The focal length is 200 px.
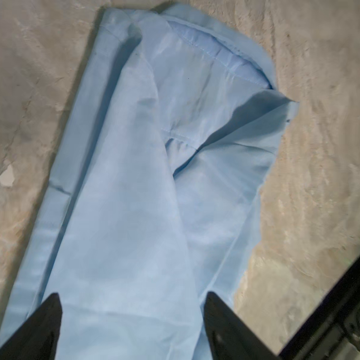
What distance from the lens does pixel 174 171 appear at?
22.7cm

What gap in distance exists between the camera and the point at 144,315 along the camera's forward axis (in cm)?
19.4

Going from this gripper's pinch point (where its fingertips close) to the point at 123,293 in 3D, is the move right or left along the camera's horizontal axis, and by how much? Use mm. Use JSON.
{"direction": "left", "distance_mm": 32}

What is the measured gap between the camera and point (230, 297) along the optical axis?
24.7cm

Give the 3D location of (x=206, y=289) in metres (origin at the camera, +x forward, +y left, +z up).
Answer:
(0.235, -0.027, -0.114)

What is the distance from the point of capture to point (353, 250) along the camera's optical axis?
37.9 cm

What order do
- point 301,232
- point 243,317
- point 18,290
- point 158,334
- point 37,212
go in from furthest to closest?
point 301,232
point 243,317
point 158,334
point 37,212
point 18,290

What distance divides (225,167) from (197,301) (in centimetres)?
13.8

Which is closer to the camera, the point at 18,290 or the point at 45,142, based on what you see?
the point at 18,290

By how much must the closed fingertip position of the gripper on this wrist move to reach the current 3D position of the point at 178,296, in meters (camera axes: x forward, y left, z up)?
(0.119, -0.020, -0.059)

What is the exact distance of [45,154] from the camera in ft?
0.598

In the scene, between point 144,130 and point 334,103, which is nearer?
point 144,130

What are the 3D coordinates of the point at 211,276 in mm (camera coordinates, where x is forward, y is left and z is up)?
(237, -33, -100)

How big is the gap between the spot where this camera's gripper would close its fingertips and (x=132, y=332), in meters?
0.139

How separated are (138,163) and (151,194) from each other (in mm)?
33

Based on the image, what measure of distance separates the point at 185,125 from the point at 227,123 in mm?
55

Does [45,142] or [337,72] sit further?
[337,72]

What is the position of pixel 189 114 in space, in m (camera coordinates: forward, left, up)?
(0.238, -0.007, 0.069)

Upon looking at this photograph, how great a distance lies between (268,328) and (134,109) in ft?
1.072

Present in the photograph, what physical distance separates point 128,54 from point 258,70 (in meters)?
0.161

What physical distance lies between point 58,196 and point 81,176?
2.9cm

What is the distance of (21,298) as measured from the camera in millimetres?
153

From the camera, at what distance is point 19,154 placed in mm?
171

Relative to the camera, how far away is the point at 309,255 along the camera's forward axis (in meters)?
0.340

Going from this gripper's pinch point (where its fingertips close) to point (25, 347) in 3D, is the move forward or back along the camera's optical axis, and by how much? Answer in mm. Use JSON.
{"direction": "back", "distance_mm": 38}

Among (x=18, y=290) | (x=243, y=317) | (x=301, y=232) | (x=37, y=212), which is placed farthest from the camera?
(x=301, y=232)

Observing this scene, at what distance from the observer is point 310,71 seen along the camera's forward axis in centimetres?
33.0
